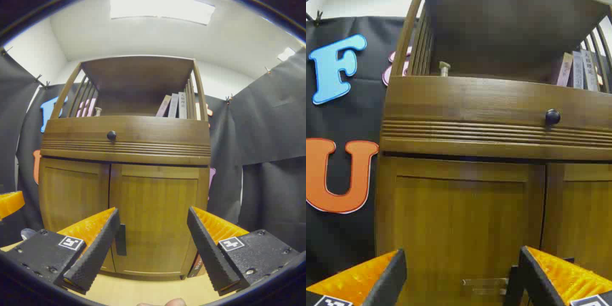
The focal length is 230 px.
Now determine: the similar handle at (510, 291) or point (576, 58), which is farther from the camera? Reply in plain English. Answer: Probably point (576, 58).
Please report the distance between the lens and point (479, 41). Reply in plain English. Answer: The camera is 714 mm from point (479, 41).
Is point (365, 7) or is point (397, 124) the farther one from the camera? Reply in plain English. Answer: That's point (365, 7).
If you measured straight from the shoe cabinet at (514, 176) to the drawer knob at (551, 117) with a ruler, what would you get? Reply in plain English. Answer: Around 115 mm, point to point.
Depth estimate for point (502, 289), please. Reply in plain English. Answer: Roughly 305 mm from the viewpoint.
